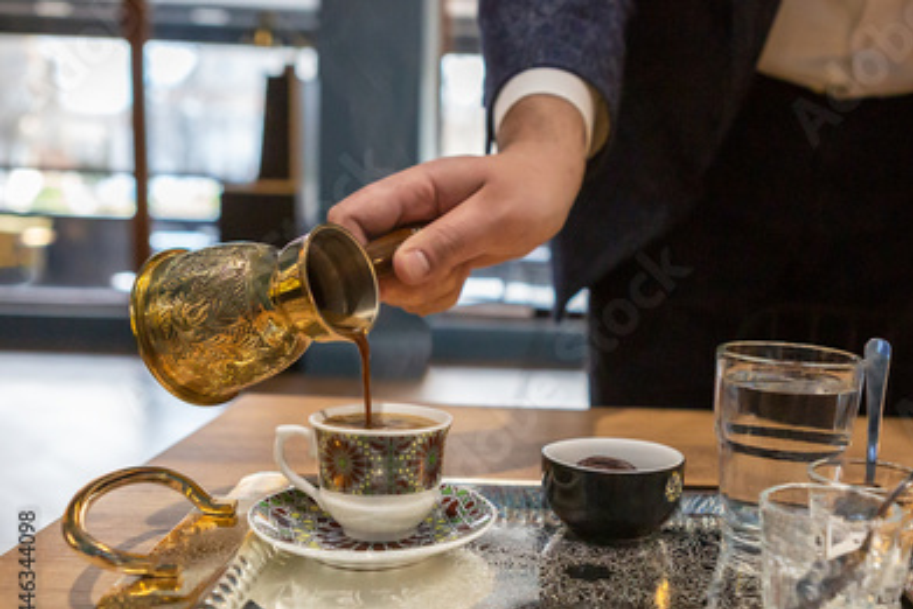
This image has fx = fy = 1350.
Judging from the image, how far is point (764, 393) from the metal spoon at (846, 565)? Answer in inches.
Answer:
Straight line: 5.4 inches.
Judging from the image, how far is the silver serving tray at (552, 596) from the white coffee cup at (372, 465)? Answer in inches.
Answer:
Straight line: 4.2 inches.
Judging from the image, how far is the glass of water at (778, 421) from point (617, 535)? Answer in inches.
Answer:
Straight line: 3.8 inches.
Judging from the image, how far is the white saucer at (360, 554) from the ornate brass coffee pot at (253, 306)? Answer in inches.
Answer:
Straight line: 4.9 inches.
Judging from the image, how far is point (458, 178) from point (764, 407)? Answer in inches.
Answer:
Straight line: 8.3 inches.
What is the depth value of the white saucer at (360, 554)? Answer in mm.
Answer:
Roughly 571 millimetres from the viewpoint.
